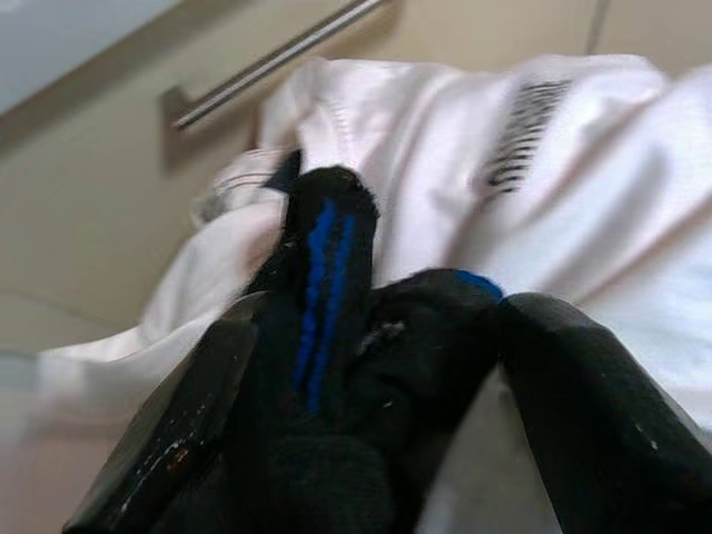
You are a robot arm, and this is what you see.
For point (121,105) versus point (249,336), closer to the camera is point (249,336).
The estimated depth of point (446,201) from the camera is 16 cm.
Point (455,227) lies at roughly 15 cm from the camera.
Between point (485,18) and point (55,195), the lens is nearest to point (55,195).
Point (661,364) lies at roughly 10 cm from the camera.
distance from point (455,227) to point (55,195) is roughly 25 cm
distance from point (661,364) to point (485,18) is roughly 34 cm
The 3D distance between point (446,201) and point (121,105) comes to 20 cm.
